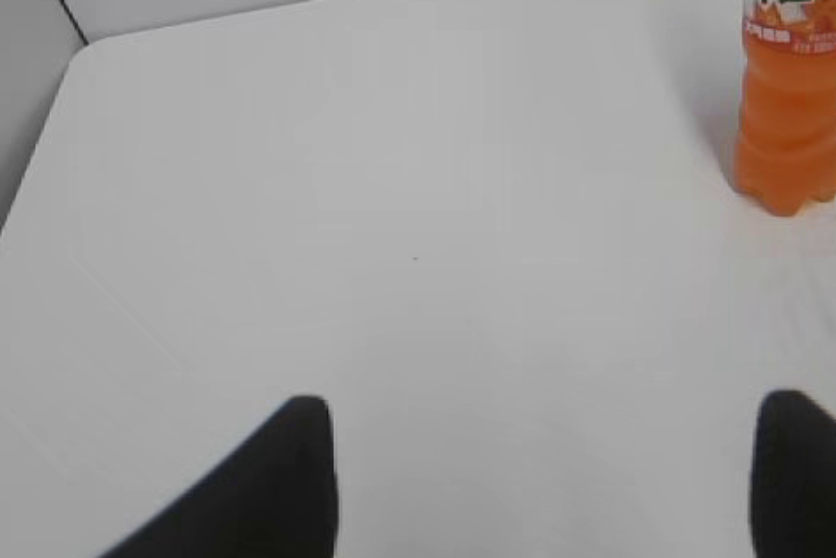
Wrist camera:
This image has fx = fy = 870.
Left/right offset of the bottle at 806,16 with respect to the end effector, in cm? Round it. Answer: right: 12 centimeters
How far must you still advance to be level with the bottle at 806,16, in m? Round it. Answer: 0.30 meters
